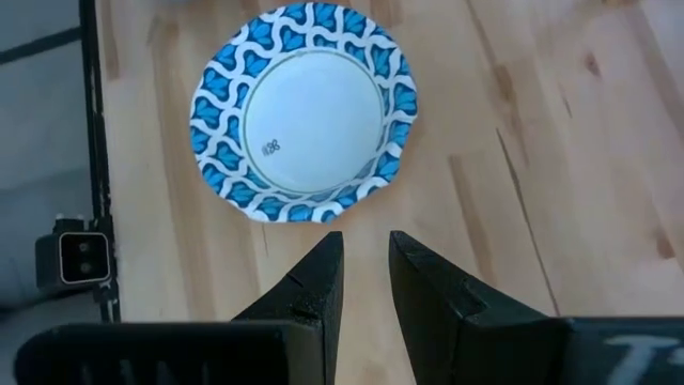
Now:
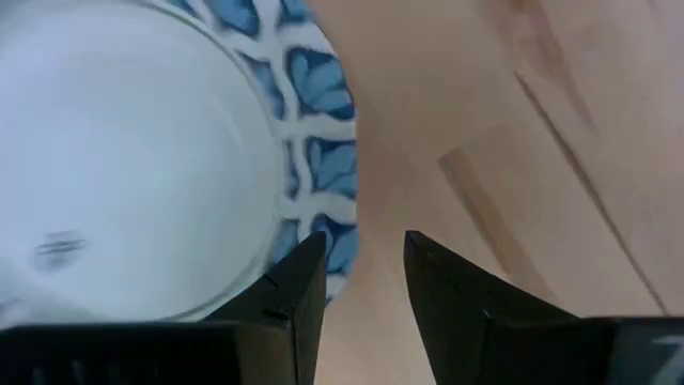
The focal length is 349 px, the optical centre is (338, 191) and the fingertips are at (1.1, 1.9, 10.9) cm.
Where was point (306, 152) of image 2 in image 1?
[390, 127]
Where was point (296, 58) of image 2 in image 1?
[398, 87]
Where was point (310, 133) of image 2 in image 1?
[394, 118]
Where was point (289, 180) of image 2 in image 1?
[379, 143]
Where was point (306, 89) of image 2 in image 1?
[398, 100]
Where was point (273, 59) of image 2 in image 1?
[390, 88]
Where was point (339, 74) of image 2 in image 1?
[413, 97]
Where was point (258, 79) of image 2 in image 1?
[382, 96]
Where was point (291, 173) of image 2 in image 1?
[381, 139]
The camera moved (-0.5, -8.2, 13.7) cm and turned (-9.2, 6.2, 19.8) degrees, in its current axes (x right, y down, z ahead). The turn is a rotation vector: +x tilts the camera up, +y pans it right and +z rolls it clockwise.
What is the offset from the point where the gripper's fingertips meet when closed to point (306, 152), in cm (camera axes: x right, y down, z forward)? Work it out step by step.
Match in image 1: (390, 127)
Lens distortion: small
Without the rotation = (390, 127) rotated by (9.2, -6.2, -19.8) degrees = (319, 60)
Disparity in y = 60 - 152 = -92 px
Pixels from centre = 60 - 191 = -131 px
Depth = (focal length * move down - pixels from centre * move ahead) / disparity = (349 * (-8.2) - (-131) * 13.7) / (-92) = (-2861.8 - (-1794.7)) / (-92) = -1067.1 / (-92) = 11.6 cm
Right of the camera = (x - centre x) * depth / focal length = (306 - 338) * 11.6 / 349 = -1.1 cm
Down from the camera = (y - centre y) * depth / focal length = (152 - 191) * 11.6 / 349 = -1.3 cm
From the fingertips = (right, down, depth) - fingertips = (-1.1, -1.3, 11.6) - (1.1, 1.9, 10.9) = (-2.2, -3.2, 0.7) cm
If I closed now, would that point be between the fingertips? no
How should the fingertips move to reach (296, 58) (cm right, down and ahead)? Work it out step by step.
Match in image 1: (398, 87)
Lens distortion: small
Without the rotation = (398, 87) rotated by (9.2, -6.2, -19.8) degrees = (312, 16)
Disparity in y = 16 - 58 = -42 px
Pixels from centre = 16 - 191 = -175 px
Depth = (focal length * move down - pixels from centre * move ahead) / disparity = (349 * (-8.2) - (-175) * 13.7) / (-42) = (-2861.8 - (-2397.5)) / (-42) = -464.3 / (-42) = 11.1 cm
Right of the camera = (x - centre x) * depth / focal length = (296 - 338) * 11.1 / 349 = -1.3 cm
Down from the camera = (y - centre y) * depth / focal length = (58 - 191) * 11.1 / 349 = -4.2 cm
From the fingertips = (right, down, depth) - fingertips = (-1.3, -4.2, 11.1) - (1.1, 1.9, 10.9) = (-2.4, -6.1, 0.2) cm
If I closed now, would that point be between the fingertips? no
